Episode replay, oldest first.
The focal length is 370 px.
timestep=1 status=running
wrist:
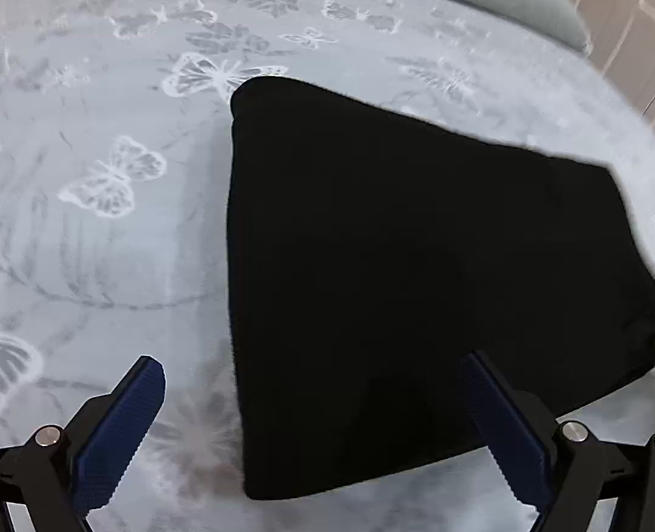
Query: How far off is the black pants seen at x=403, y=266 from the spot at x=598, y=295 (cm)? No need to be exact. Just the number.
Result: 14
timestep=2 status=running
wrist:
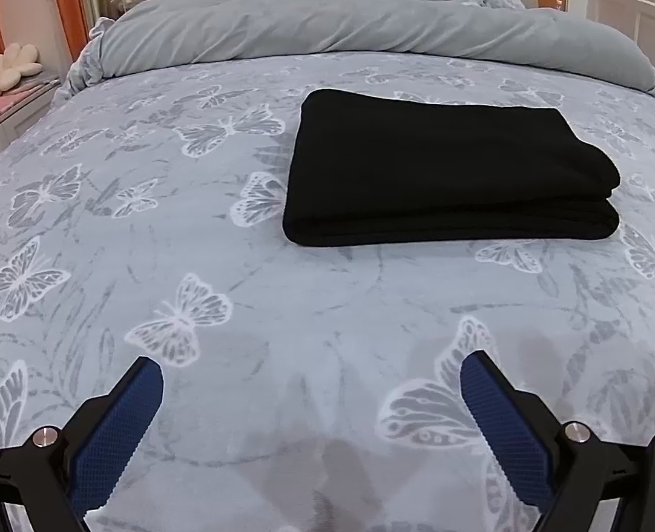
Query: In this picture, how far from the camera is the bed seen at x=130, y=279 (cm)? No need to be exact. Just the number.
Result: 27
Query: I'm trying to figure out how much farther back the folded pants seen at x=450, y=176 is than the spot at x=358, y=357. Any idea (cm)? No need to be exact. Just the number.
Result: 6
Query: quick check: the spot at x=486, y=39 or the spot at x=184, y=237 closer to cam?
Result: spot at x=184, y=237
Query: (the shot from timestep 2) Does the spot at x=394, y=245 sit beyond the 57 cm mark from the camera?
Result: no
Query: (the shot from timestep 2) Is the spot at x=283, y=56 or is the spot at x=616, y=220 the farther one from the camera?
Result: spot at x=283, y=56
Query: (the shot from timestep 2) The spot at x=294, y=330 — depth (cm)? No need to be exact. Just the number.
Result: 23
